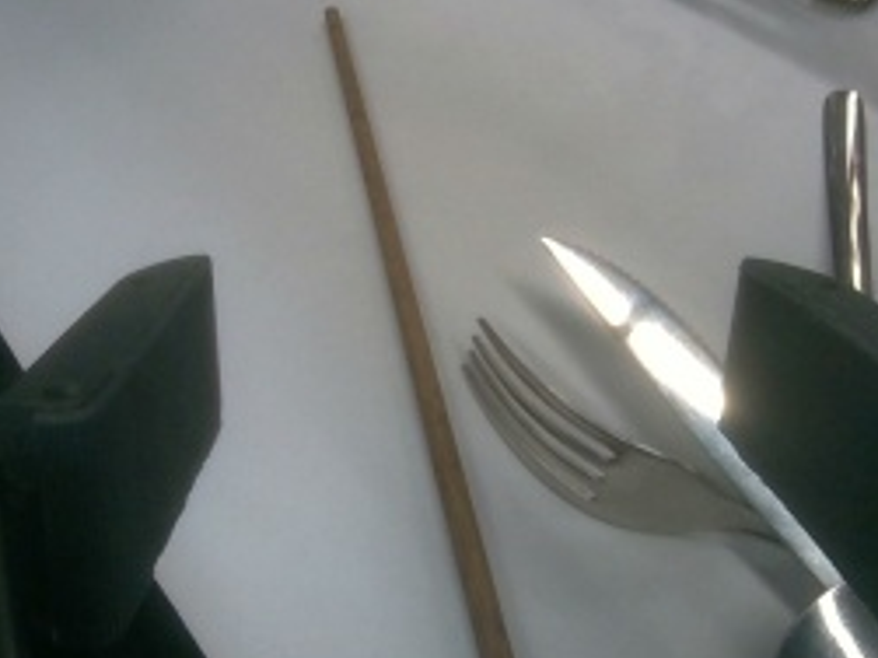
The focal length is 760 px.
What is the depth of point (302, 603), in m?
0.159
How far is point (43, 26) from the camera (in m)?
0.271
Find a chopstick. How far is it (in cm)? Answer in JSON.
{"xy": [404, 309], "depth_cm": 19.1}
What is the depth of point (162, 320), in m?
0.081
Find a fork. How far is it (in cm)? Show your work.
Pixel: (634, 488)
Opposite edges: (574, 502), (618, 439)
Apparent size = √((618 - 574)² + (502 - 439)²) = 77 px
Actual size ≈ 1.7 cm
Depth = focal length × actual size / apparent size = 760 × 1.7 / 77 = 16.8 cm
